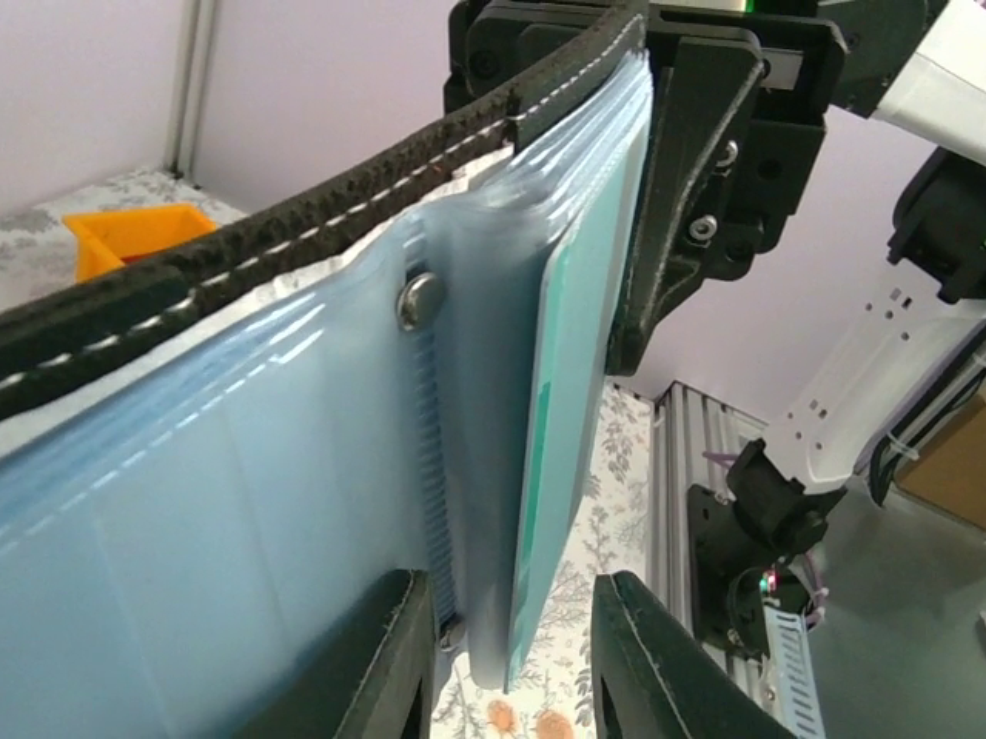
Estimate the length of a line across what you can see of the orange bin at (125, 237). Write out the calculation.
Real span ≈ 11.8 cm
Opposite edges: (78, 247), (206, 216)
Apparent span = √((206 − 78)² + (247 − 216)²) = 132 px
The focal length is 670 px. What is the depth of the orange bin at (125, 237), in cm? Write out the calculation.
Distance = focal length × real span ÷ apparent span = 670 × 11.8 ÷ 132 = 59.9 cm
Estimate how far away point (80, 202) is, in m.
0.71
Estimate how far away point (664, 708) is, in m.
0.06
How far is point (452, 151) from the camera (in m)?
0.07
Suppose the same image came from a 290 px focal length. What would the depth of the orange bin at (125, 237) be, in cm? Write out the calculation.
Distance = focal length × real span ÷ apparent span = 290 × 11.8 ÷ 132 = 25.9 cm
